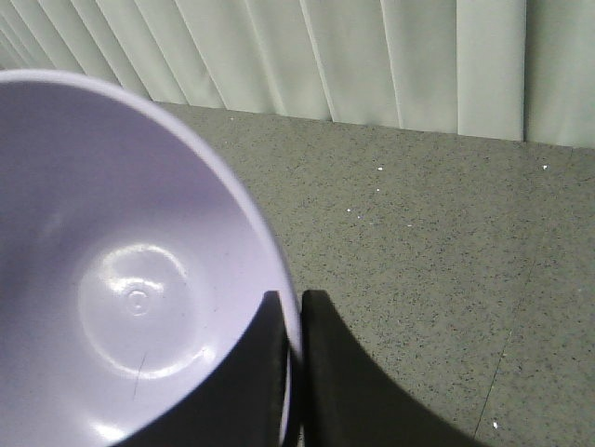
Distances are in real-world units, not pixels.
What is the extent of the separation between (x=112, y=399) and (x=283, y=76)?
74.3cm

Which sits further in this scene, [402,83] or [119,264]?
[402,83]

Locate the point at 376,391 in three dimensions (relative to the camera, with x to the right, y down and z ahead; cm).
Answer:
(1.2, 2.9, 7.3)

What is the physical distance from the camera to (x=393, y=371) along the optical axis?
1.585 feet

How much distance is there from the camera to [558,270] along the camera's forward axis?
0.511 metres

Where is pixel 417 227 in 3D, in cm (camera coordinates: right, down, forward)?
(15.8, 2.5, 60.9)

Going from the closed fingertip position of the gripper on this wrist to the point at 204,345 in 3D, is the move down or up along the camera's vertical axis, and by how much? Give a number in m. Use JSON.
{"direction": "down", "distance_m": 0.019}

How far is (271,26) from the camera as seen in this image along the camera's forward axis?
0.764m

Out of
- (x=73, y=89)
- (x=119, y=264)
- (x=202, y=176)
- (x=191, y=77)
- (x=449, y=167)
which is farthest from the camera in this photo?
(x=191, y=77)

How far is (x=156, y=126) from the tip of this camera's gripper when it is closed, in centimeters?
6.6

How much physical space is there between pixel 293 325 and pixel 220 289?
0.224 ft

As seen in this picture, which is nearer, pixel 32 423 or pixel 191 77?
pixel 32 423

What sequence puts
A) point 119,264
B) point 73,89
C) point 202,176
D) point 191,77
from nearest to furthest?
point 73,89 → point 202,176 → point 119,264 → point 191,77

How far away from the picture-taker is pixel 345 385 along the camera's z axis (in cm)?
7.5

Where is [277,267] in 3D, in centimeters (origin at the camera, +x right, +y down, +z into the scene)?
(-0.5, 1.4, 11.0)

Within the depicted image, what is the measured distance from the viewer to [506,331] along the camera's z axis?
478 mm

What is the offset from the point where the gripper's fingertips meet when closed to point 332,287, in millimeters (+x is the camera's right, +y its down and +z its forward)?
(43, 70, 460)

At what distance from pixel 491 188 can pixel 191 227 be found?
549mm

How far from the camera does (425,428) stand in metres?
0.062

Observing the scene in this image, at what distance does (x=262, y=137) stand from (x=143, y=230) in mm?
721

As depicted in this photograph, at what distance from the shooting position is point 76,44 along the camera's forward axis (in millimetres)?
1078

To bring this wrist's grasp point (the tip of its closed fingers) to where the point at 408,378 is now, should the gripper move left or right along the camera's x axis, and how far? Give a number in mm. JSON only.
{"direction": "right", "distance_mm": 112}

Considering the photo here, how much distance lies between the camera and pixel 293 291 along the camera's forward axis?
0.363 ft

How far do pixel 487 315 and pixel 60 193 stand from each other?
0.460 m

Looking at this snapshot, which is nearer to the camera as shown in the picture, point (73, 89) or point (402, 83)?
point (73, 89)

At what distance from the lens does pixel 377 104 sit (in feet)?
2.547
